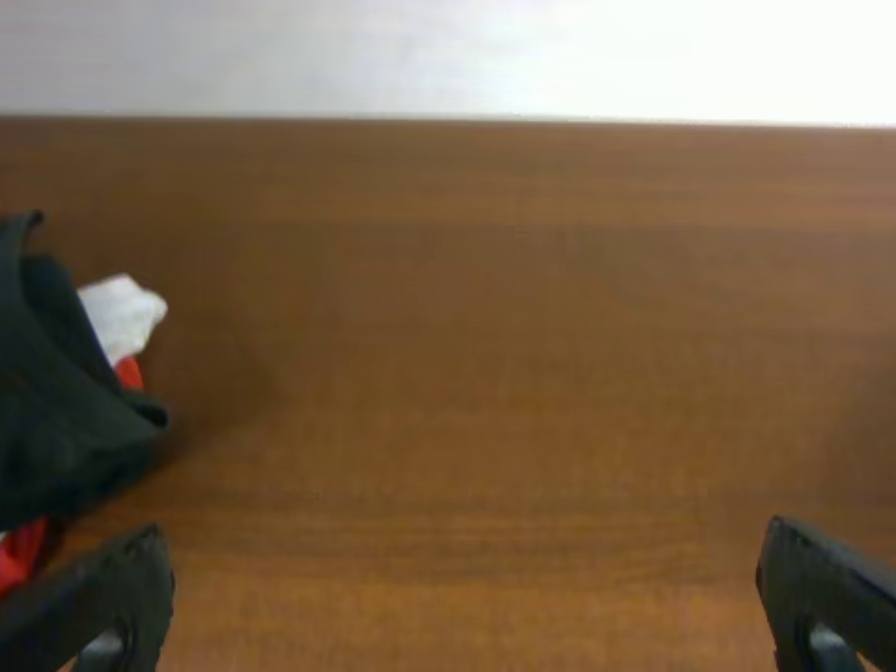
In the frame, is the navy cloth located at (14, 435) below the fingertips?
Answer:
no
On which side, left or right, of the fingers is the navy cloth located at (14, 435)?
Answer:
left
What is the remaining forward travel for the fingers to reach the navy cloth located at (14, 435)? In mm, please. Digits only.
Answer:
145
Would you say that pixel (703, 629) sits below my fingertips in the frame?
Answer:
yes
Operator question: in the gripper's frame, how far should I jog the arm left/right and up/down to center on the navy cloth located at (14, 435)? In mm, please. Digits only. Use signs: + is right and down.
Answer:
-199, 82
